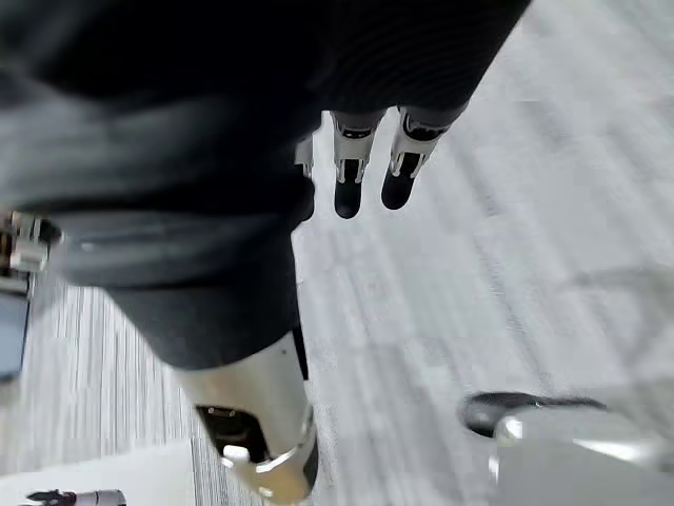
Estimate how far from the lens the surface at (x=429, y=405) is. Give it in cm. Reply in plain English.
It's about 54.4 cm away.

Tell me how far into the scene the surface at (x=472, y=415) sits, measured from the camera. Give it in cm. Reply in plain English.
Looks like 49.5 cm.

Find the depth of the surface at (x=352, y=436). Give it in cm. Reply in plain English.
About 62.0 cm.

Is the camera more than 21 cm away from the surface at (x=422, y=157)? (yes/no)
No.

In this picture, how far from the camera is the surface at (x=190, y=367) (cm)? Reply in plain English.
6.3 cm from the camera.

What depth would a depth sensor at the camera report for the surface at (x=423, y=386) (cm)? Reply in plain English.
Roughly 55.8 cm from the viewpoint.

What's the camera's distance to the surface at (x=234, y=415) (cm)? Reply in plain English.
Maybe 7.0 cm.

